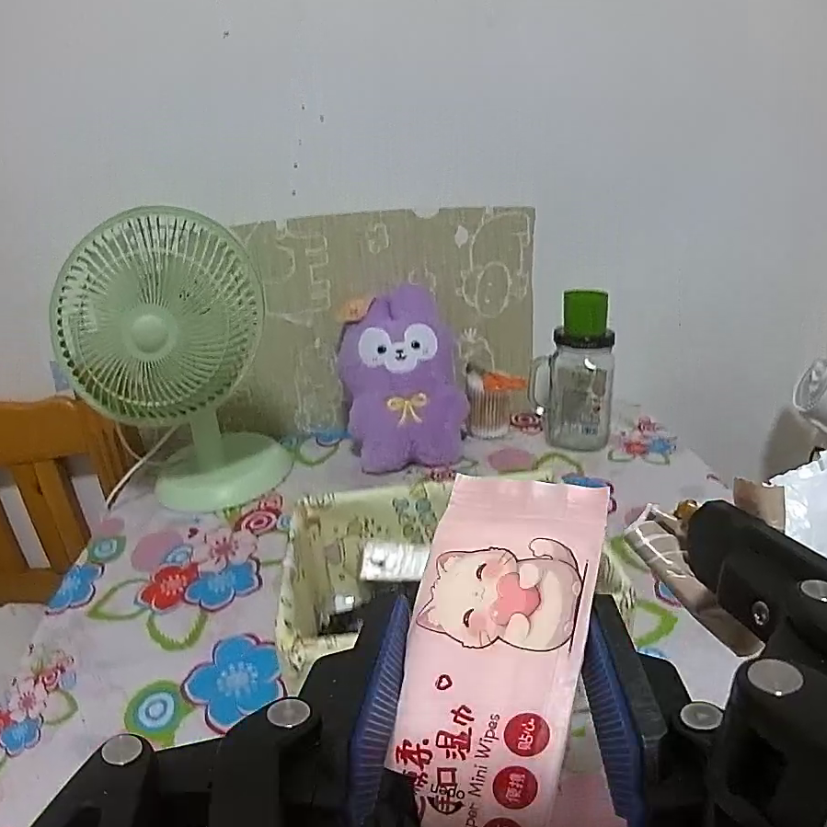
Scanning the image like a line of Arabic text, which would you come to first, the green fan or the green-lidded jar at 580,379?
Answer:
the green-lidded jar
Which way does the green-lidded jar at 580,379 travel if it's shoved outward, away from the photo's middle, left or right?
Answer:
right
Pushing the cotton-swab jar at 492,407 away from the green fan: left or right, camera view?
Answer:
right
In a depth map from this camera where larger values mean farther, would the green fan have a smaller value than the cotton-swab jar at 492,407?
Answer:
yes
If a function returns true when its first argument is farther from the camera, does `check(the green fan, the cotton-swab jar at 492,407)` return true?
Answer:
no
